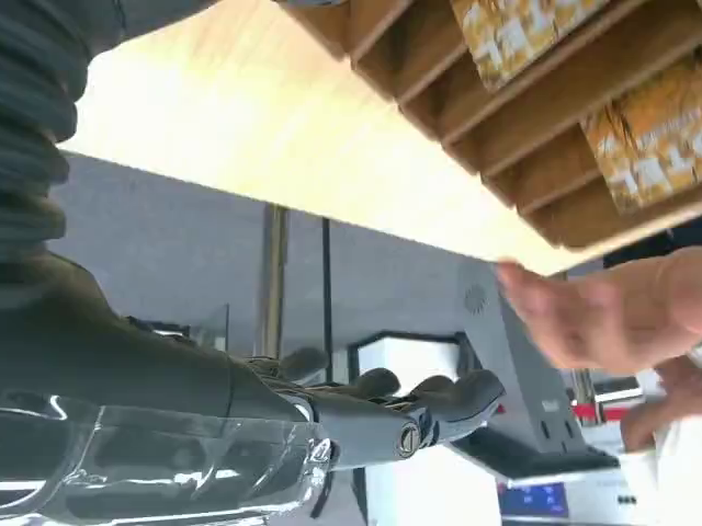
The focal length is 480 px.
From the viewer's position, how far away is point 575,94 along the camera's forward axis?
0.173m

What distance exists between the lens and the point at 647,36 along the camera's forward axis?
154mm

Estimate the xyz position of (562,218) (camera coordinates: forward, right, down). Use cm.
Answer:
(22.8, 10.5, -2.2)

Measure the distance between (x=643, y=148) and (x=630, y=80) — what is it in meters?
0.025

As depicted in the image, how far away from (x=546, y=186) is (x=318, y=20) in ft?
0.392

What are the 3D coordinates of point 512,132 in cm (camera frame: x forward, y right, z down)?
(19.7, 6.9, -5.6)

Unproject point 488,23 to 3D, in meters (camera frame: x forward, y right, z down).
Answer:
(0.153, 0.046, -0.079)

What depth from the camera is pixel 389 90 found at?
0.649 ft

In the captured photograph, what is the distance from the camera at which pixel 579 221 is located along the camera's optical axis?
22.2 centimetres

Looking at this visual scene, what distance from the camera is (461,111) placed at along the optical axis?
19.4cm

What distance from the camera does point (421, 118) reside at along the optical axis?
0.202 metres

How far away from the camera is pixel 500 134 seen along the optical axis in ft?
0.665

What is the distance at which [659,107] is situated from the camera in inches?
6.30

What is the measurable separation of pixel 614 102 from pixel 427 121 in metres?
0.073

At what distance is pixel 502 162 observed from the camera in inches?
7.92

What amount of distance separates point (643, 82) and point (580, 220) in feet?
0.250
